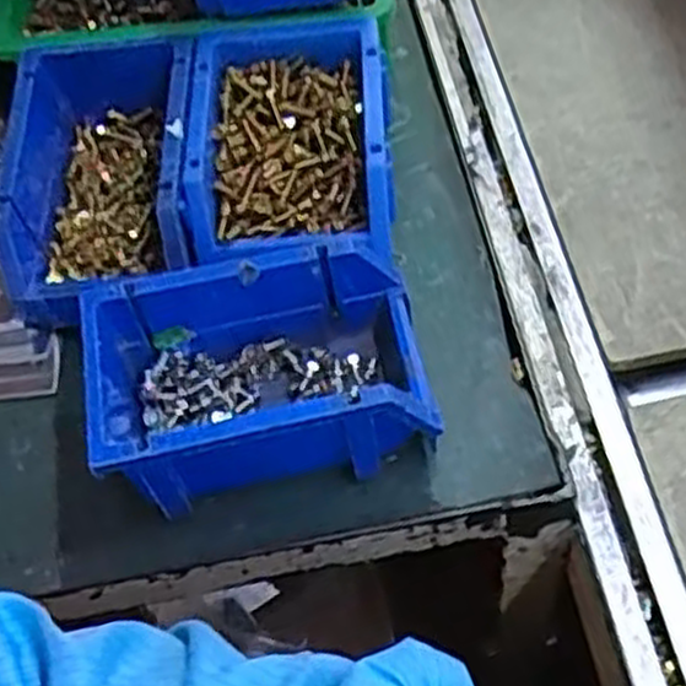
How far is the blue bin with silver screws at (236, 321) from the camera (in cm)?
49.0
